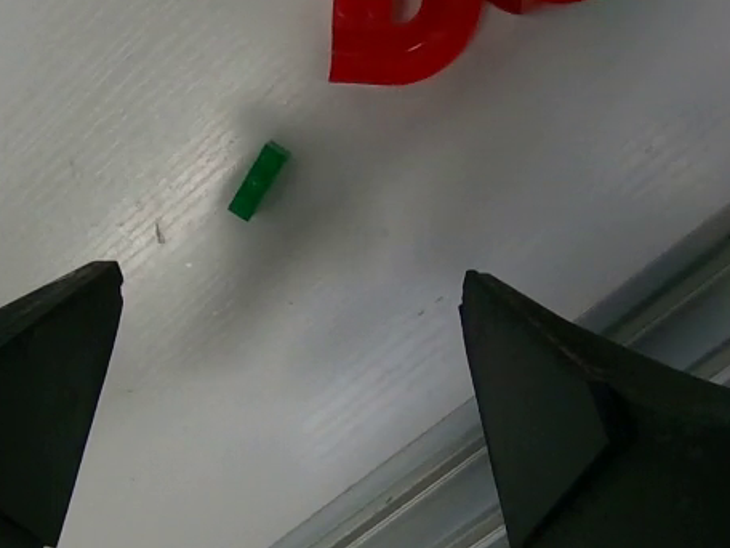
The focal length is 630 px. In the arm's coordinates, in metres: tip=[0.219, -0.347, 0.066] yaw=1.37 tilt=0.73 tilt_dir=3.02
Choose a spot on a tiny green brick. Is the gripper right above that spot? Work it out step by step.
Tiny green brick: at (260, 178)
Spot straight below the gripper: (306, 240)
Error right in the picture ≈ -0.012 m
Error up in the picture ≈ 0.020 m
Picture right, in the arm's axes = (cos(yaw), sin(yaw)) = (cos(1.37), sin(1.37)) = (0.199, 0.980)
Picture up, in the arm's axes = (-sin(yaw), cos(yaw)) = (-0.980, 0.199)
Move = error right × picture right + error up × picture up = -0.012 × (0.199, 0.980) + 0.020 × (-0.980, 0.199) = (-0.022, -0.008) m
Goal = tip + move = (0.219, -0.347) + (-0.022, -0.008) = (0.197, -0.355) m
Length of the move = √((-0.022)² + (-0.008)²) = 0.023 m
Lined up (within 0.02 m)? 0.023 ≥ 0.02, so no
